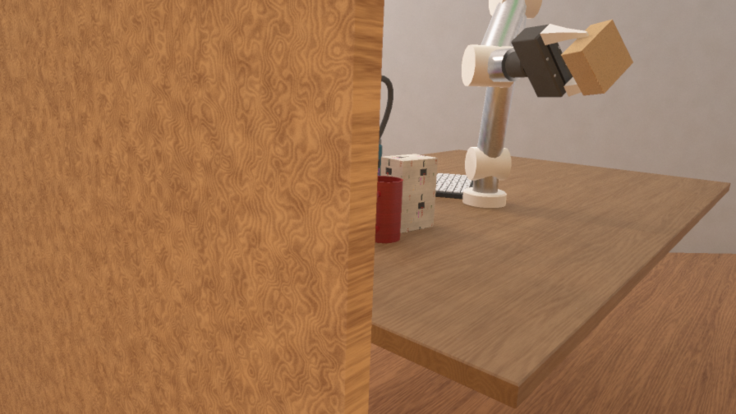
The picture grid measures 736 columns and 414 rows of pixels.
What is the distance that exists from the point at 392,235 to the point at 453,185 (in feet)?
1.796

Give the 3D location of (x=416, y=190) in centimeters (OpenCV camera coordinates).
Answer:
(9.5, -3.3, 100.1)

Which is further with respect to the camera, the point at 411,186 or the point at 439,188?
the point at 439,188

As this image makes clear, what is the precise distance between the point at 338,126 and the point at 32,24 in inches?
16.41

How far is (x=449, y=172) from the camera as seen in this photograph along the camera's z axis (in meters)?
1.757

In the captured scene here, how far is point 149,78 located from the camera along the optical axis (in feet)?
1.157

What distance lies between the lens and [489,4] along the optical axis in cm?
112.4

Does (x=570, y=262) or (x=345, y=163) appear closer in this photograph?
(x=345, y=163)

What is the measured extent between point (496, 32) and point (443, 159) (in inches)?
41.22

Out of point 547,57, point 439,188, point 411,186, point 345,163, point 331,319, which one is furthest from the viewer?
point 439,188

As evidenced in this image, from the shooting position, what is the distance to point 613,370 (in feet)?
7.007

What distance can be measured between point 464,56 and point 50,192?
31.23 inches

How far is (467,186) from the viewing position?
1.410m

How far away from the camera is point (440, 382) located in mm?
2007

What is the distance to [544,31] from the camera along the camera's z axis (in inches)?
32.89

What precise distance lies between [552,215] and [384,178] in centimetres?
46.4

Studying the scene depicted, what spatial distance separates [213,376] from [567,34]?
0.736m

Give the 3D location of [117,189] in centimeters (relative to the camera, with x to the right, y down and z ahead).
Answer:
(-20.7, -1.5, 41.7)

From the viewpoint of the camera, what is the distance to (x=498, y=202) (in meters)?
1.226

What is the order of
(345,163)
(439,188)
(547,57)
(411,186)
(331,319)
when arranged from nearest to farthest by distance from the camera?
(345,163) → (331,319) → (547,57) → (411,186) → (439,188)

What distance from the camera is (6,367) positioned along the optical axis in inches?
30.93

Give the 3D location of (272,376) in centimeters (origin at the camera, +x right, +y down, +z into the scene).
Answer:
(-5.9, 10.4, 31.0)
